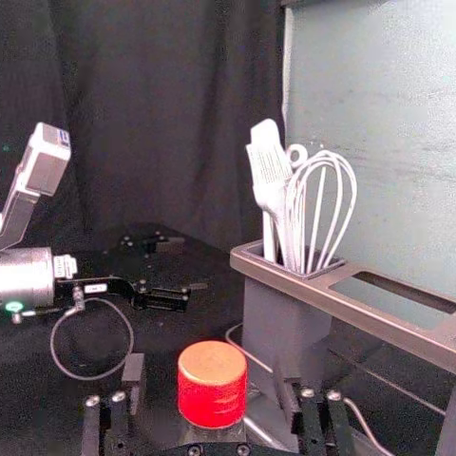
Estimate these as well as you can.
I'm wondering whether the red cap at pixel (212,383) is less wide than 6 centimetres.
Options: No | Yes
Yes
